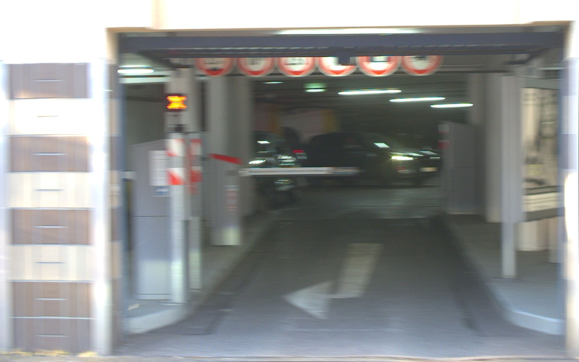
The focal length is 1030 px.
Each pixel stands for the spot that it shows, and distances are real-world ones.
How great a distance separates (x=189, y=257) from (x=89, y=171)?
1.67m

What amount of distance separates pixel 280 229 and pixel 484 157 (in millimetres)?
3261

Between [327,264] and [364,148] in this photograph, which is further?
[364,148]

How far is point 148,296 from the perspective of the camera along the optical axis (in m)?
8.85

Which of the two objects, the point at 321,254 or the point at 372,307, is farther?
the point at 321,254

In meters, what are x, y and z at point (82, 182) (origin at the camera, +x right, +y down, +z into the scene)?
(-1.42, 0.04, 7.16)

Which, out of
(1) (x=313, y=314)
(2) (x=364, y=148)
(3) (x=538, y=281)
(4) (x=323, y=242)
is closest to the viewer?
(1) (x=313, y=314)

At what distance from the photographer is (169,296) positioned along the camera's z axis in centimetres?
881

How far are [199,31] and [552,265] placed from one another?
17.2 ft

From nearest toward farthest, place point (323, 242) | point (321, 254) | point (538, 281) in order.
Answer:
point (538, 281) → point (321, 254) → point (323, 242)

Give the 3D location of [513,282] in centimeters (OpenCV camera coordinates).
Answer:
(214, 99, 979)

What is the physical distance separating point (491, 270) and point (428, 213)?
7.78 meters

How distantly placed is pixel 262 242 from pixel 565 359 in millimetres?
6786

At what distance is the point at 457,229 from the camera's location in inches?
588

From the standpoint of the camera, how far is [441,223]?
15.9 m

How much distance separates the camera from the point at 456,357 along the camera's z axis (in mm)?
7254

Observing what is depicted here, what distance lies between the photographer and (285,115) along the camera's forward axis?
30.1 metres

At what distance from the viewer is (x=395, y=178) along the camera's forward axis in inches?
1160

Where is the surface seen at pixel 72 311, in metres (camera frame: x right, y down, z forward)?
(-1.49, 0.92, 7.17)

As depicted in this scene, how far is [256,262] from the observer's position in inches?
478

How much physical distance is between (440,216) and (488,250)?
5.37 meters

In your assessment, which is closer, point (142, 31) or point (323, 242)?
point (142, 31)

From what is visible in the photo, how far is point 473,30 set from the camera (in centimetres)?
705
